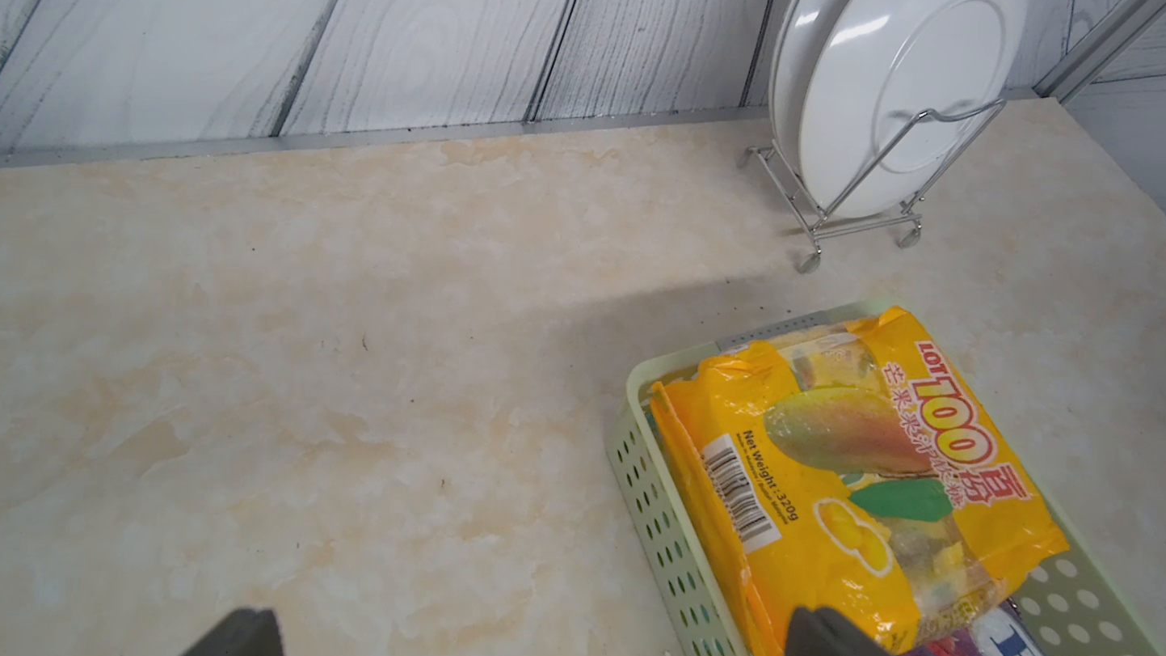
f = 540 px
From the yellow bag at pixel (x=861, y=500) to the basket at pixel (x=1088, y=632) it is 16 centimetres.
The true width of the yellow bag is 16 centimetres.
